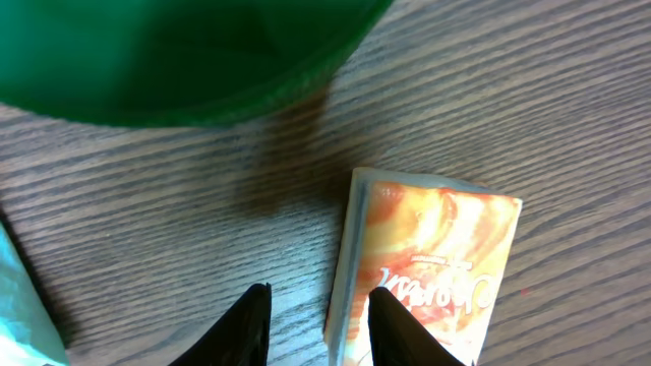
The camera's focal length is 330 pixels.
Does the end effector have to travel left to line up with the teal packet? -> yes
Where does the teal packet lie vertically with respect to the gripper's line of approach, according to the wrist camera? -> down 21 mm
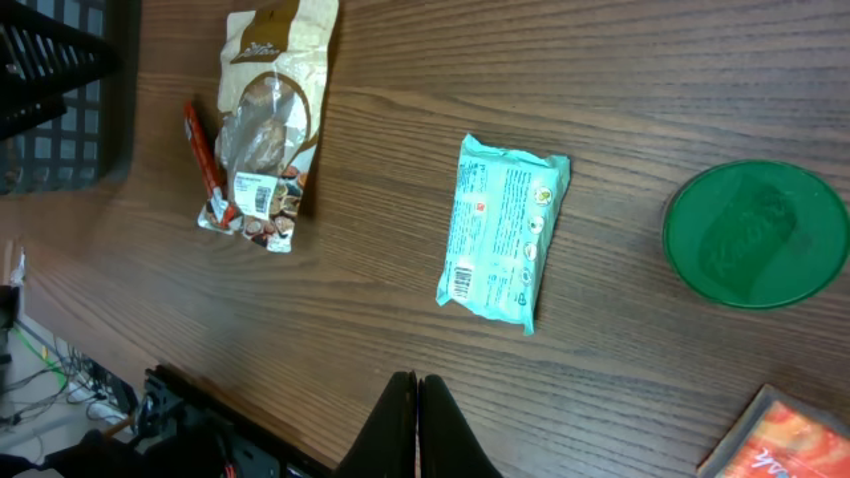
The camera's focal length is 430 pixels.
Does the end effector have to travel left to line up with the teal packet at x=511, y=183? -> no
